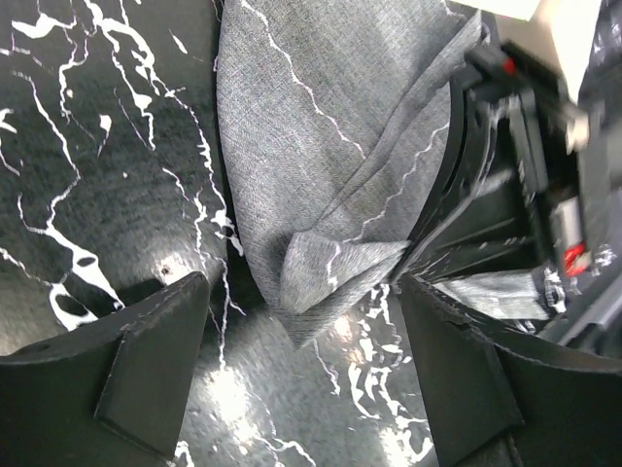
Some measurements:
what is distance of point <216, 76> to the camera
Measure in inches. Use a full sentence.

The range from the camera to point <216, 76> is 8.2 inches.

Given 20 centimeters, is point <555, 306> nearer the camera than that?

No

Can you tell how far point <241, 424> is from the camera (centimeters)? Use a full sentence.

The range from the camera to point <241, 424> is 19.5 centimeters.

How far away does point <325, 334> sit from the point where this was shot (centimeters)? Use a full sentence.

From the lens, point <325, 334> is about 22.6 centimeters away.

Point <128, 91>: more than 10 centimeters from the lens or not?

Yes

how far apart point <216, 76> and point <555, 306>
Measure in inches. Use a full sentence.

The distance from point <216, 76> to point <555, 306> is 14.0 inches.

